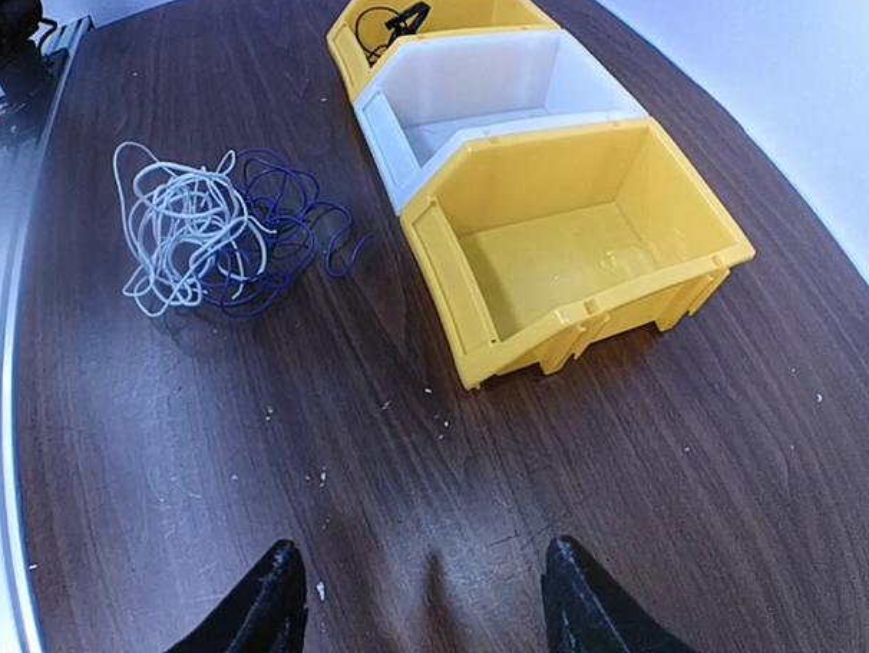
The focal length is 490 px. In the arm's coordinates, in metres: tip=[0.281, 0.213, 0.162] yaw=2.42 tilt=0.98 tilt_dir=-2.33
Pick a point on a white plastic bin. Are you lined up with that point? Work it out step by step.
White plastic bin: at (453, 92)
Spot straight below the gripper: (408, 575)
Error right in the picture ≈ 0.034 m
Error up in the picture ≈ 0.335 m
Picture right, in the arm's axes = (cos(yaw), sin(yaw)) = (cos(2.42), sin(2.42)) = (-0.751, 0.661)
Picture up, in the arm's axes = (-sin(yaw), cos(yaw)) = (-0.661, -0.751)
Move = error right × picture right + error up × picture up = 0.034 × (-0.751, 0.661) + 0.335 × (-0.661, -0.751) = (-0.247, -0.229) m
Target = tip + move = (0.281, 0.213) + (-0.247, -0.229) = (0.034, -0.016) m
Distance to move = √((-0.247)² + (-0.229)²) = 0.337 m
Lined up (within 0.02 m)? 0.337 ≥ 0.02, so no
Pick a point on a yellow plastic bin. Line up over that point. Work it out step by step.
Yellow plastic bin: at (558, 240)
Spot straight below the gripper: (408, 575)
Error right in the picture ≈ 0.103 m
Error up in the picture ≈ 0.210 m
Picture right, in the arm's axes = (cos(yaw), sin(yaw)) = (cos(2.42), sin(2.42)) = (-0.751, 0.661)
Picture up, in the arm's axes = (-sin(yaw), cos(yaw)) = (-0.661, -0.751)
Move = error right × picture right + error up × picture up = 0.103 × (-0.751, 0.661) + 0.210 × (-0.661, -0.751) = (-0.216, -0.090) m
Target = tip + move = (0.281, 0.213) + (-0.216, -0.090) = (0.065, 0.123) m
Distance to move = √((-0.216)² + (-0.090)²) = 0.234 m
Lined up to begin with (within 0.02 m)? 0.234 ≥ 0.02, so no
